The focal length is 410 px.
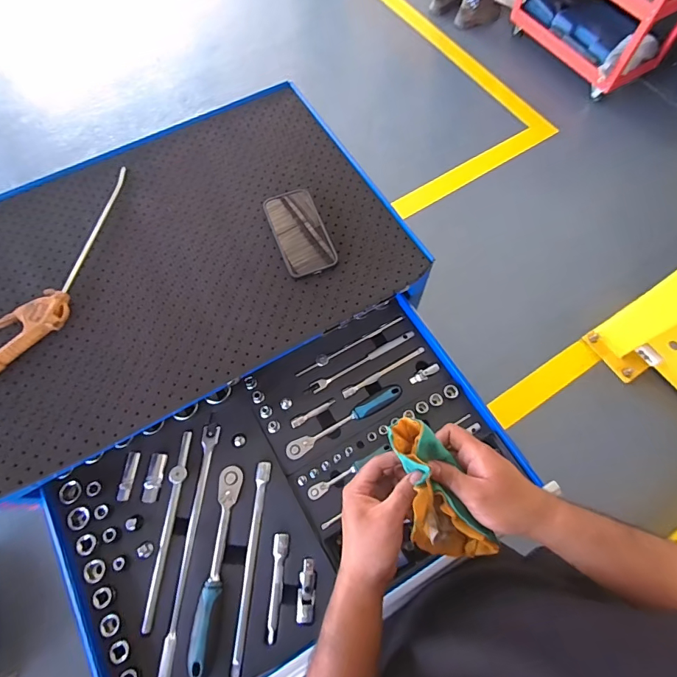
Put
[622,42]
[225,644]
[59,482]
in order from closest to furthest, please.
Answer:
[225,644]
[59,482]
[622,42]

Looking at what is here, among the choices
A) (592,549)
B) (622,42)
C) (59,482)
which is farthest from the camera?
(622,42)

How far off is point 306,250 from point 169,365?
249 millimetres

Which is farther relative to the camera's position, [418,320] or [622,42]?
[622,42]

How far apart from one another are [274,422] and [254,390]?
59 millimetres

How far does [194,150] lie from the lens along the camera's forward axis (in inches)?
28.66

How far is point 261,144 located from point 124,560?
669 millimetres

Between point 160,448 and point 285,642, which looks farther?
point 160,448

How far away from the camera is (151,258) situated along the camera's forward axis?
2.082 feet

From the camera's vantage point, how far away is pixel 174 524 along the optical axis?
0.559 metres

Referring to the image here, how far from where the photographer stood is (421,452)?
16.69 inches

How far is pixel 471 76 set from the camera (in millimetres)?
2313

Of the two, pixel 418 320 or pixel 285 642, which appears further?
pixel 418 320

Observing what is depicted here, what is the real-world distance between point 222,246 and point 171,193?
14.5cm

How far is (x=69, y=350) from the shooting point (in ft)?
1.894

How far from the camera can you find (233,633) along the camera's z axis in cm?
50.7

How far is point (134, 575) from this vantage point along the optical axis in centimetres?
52.7

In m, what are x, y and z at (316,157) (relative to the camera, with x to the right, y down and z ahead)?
(-0.037, -0.307, 0.712)

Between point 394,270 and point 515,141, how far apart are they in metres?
1.952

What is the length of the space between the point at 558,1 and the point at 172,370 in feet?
8.814

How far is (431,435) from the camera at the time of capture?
42.8 centimetres

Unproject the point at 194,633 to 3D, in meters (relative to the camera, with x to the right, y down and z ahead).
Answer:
(-0.177, 0.364, 0.502)

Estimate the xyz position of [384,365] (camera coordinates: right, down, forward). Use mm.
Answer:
(73, 43, 648)
